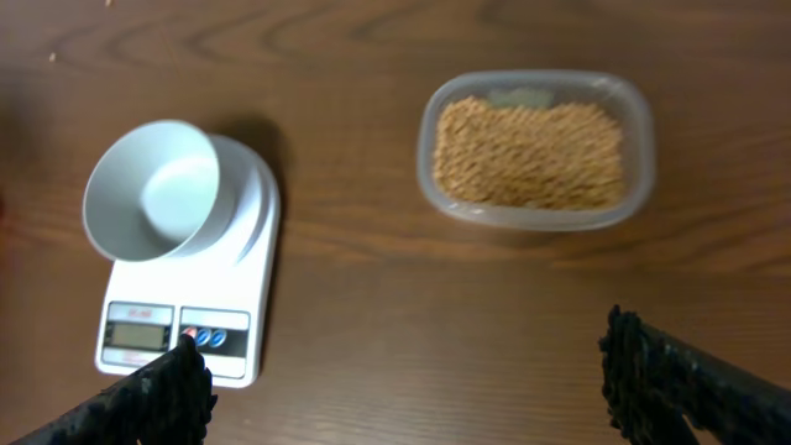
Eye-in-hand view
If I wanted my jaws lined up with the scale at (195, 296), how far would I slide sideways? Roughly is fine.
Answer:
Estimate: 17 cm left.
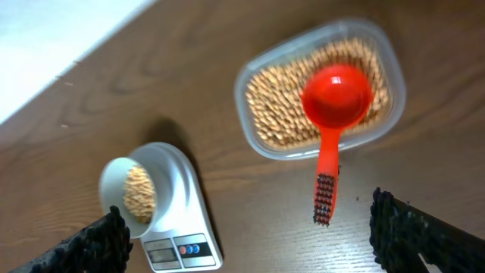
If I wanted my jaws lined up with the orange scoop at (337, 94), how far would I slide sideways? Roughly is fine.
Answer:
Estimate: 10 cm right.
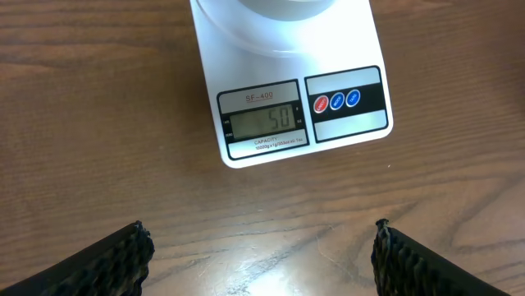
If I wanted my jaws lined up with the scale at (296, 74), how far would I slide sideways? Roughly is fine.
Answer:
Estimate: 3 cm right.
